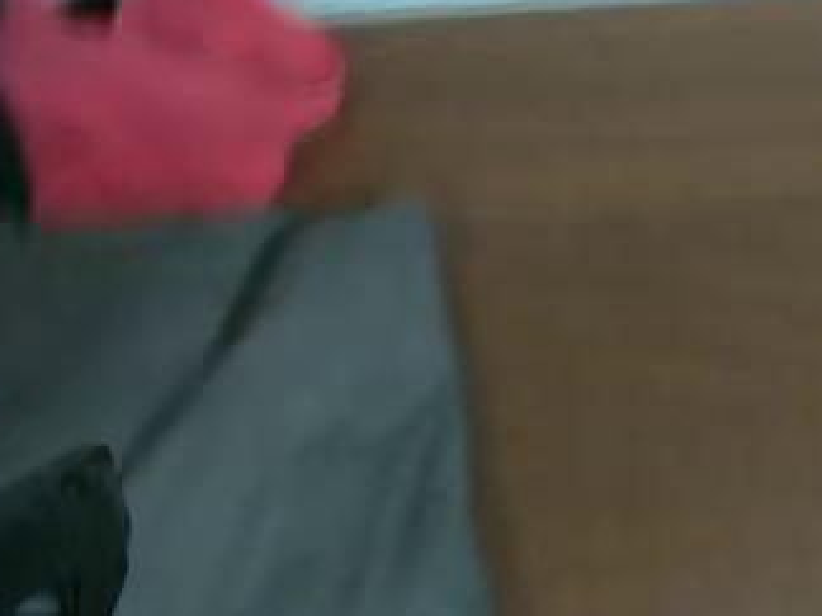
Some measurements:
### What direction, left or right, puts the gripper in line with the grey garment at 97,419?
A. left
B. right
A. left

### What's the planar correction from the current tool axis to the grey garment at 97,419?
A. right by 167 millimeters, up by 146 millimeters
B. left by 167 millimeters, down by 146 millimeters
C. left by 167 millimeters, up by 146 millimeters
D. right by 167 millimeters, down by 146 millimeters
B. left by 167 millimeters, down by 146 millimeters

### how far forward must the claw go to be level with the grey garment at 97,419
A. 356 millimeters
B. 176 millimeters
B. 176 millimeters

